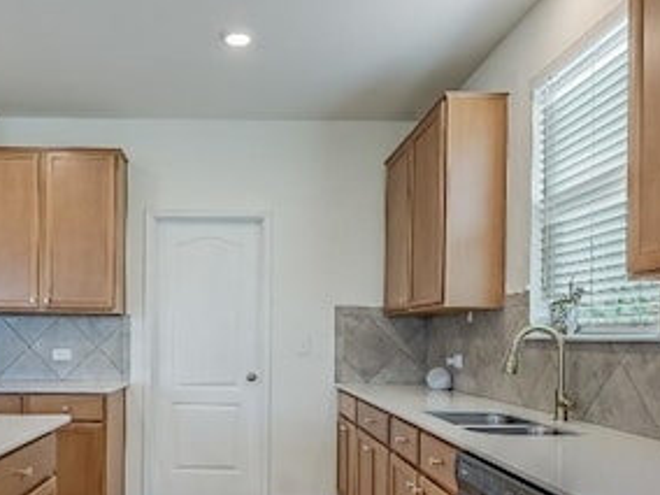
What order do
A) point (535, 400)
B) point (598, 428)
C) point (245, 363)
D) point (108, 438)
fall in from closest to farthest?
point (598, 428) < point (535, 400) < point (108, 438) < point (245, 363)

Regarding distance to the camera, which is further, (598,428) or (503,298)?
(503,298)

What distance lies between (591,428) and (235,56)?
2509 mm

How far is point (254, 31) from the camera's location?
11.1 ft

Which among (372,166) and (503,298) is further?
(372,166)

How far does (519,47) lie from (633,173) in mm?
1713

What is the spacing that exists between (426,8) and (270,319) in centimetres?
217

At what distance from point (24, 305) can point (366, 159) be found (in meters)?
2.49

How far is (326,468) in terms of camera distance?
4409mm

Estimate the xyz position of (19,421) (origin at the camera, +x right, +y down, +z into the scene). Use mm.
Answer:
(-1094, 611, 2157)

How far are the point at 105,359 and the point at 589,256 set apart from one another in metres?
3.06

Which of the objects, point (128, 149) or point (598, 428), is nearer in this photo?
point (598, 428)

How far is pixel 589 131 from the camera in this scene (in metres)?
2.75

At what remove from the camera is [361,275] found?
4.65 metres

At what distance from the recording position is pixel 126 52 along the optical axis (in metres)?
3.54

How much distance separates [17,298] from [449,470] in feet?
9.87

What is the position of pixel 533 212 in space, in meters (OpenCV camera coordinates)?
(0.88, -0.13, 3.12)

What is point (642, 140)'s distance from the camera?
1.82 meters

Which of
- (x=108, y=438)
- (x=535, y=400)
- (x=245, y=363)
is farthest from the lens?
(x=245, y=363)

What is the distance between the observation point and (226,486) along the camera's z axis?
4.37 metres

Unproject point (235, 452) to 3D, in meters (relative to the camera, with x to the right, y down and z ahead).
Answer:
(-0.66, 1.43, 4.41)

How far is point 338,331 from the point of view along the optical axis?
4568mm

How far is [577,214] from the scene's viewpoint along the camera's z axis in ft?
9.22
